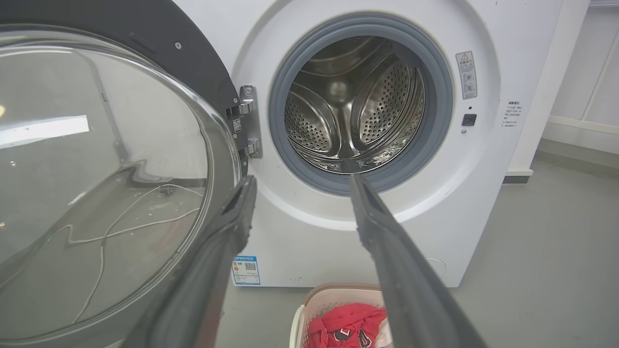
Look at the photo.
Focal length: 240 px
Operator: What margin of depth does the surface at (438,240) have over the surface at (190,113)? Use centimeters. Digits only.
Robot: 25.1
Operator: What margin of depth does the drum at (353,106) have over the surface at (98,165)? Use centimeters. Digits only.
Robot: 57.8
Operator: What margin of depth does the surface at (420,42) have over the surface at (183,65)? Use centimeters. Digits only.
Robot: 9.5
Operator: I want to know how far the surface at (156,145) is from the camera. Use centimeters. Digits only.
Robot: 28.0
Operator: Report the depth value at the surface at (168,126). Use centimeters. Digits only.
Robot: 28.2
